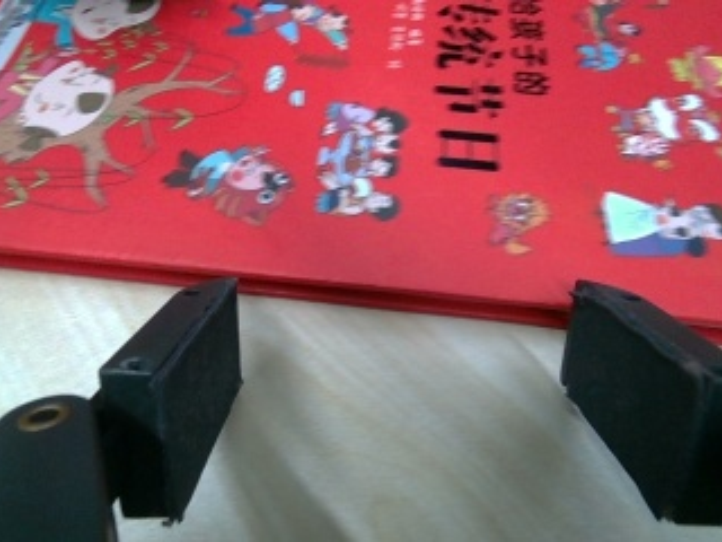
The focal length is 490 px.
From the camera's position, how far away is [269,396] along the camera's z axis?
0.343ft

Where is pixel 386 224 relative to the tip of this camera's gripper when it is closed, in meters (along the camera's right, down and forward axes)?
(-0.001, -0.017, 0.001)

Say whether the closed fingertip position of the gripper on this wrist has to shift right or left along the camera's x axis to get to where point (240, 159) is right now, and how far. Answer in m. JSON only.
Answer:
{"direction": "left", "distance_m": 0.037}

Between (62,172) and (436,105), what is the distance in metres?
0.10

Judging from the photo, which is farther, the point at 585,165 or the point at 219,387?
the point at 585,165

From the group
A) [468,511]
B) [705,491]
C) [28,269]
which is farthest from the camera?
[28,269]

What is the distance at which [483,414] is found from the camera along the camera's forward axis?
104mm

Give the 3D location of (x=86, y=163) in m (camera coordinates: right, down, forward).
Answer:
(-0.068, -0.027, 0.119)

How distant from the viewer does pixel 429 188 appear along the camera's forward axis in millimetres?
118

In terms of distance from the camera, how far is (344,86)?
0.436 ft

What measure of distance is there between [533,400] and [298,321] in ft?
0.18

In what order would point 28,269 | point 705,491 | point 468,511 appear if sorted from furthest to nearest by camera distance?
1. point 28,269
2. point 468,511
3. point 705,491

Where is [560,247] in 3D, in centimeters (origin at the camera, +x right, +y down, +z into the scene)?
(4.5, -0.5, 11.2)

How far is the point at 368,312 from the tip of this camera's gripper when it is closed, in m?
0.006

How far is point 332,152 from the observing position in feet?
0.40

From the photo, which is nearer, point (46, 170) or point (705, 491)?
point (705, 491)

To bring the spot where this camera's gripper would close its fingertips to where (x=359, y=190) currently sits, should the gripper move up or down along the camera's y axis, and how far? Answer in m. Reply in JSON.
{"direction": "up", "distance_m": 0.026}

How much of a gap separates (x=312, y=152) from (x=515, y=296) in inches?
2.35

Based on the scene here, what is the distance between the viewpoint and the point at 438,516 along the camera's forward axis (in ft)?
0.31

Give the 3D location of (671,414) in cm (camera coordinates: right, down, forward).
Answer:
(4.0, 1.9, 6.4)

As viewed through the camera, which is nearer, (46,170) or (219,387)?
(219,387)

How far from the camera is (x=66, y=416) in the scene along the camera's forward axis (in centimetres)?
5.7

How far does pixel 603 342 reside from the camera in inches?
3.08

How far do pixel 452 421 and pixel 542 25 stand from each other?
0.388 ft

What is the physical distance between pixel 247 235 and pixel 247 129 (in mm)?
32

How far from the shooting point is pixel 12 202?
0.11 meters

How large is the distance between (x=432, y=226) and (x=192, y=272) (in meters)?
0.06
